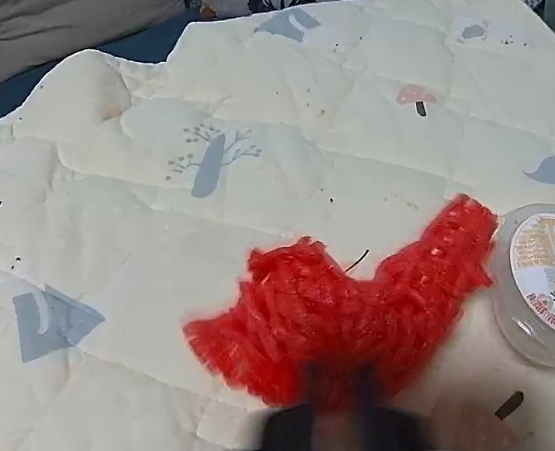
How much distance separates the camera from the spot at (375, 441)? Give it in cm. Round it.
about 8 centimetres

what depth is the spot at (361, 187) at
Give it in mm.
about 225 millimetres

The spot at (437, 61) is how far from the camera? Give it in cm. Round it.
about 30 centimetres

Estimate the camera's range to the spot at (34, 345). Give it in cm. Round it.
about 18 centimetres

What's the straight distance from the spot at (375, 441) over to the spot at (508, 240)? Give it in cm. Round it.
about 10 centimetres

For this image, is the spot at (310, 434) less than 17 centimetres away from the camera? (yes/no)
yes

